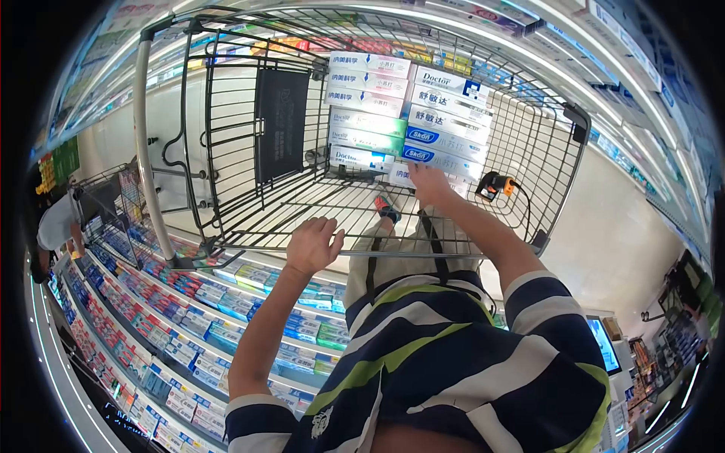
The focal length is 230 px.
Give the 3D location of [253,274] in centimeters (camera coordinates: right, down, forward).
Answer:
(-90.2, 23.2, 155.6)

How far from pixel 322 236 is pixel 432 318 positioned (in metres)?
0.23

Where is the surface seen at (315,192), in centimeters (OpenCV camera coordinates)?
(-17.1, -14.8, 65.3)

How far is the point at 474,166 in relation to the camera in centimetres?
59.9

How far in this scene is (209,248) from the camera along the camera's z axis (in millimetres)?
396

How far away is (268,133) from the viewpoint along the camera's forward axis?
428mm

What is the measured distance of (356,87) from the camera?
527 mm

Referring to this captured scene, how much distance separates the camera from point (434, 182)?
497 millimetres

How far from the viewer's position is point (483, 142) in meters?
0.56

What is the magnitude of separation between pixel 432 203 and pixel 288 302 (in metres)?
0.36

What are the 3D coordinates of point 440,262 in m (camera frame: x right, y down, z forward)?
(0.144, 0.042, 0.490)

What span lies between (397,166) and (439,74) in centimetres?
30.0

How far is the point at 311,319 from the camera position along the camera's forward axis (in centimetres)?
138.9

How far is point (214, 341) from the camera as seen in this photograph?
3.577 ft

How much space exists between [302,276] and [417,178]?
0.35 meters

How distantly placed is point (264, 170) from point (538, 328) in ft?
1.85

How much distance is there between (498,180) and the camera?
1.936 ft
